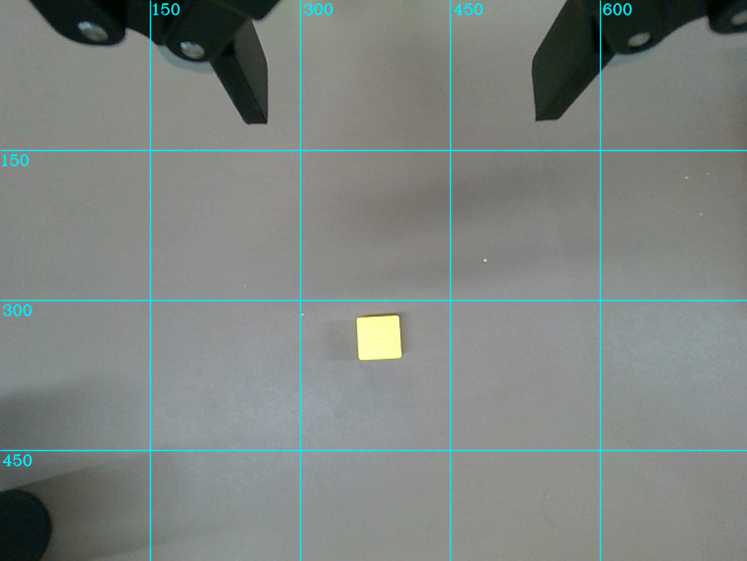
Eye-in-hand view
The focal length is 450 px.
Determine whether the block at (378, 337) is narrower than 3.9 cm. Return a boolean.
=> False
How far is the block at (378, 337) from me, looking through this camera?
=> From the viewpoint of this photo, the block at (378, 337) is 52.6 cm away.
